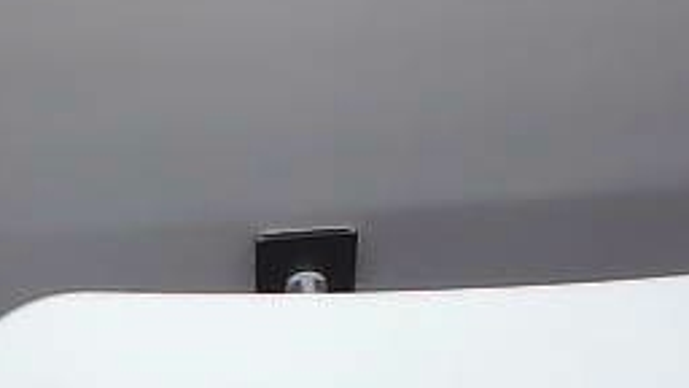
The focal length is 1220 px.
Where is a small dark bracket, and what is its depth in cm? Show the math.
Pixel: (305, 262)
Endpoints: (254, 260), (356, 260)
Size in the image = 356 - 254 = 102 px
True size ≈ 8.8 cm
Distance = focal length × true size / size in the image = 1220 × 8.8 / 102 = 105.3 cm
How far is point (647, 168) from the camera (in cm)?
102.6
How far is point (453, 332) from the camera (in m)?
0.56
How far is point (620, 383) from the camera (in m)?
0.54
